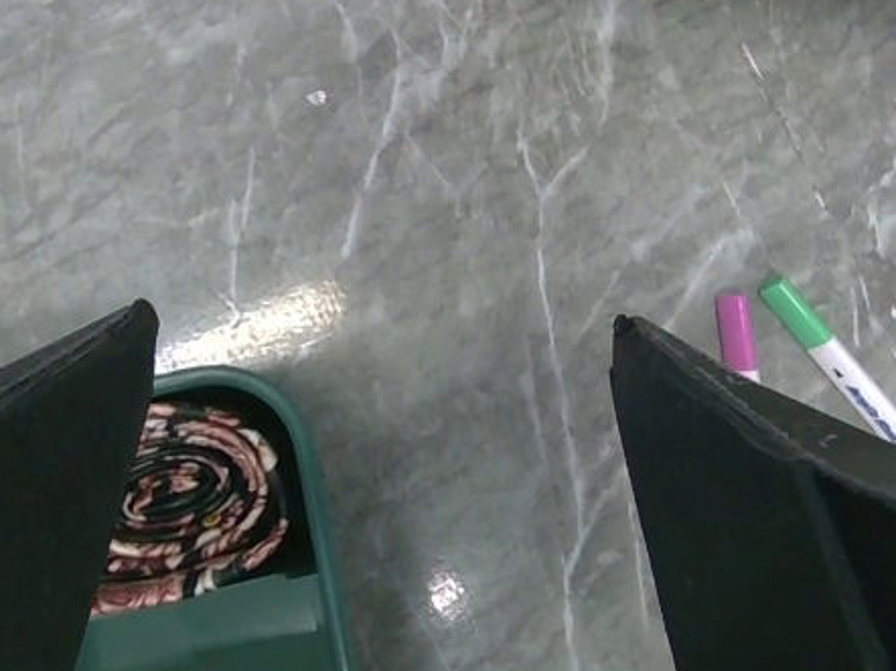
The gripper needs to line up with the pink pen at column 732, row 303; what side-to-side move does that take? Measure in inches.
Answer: 5.2in to the right to line up with the pink pen at column 732, row 303.
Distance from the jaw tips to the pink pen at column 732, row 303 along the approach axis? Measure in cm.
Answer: Close to 10.2cm.
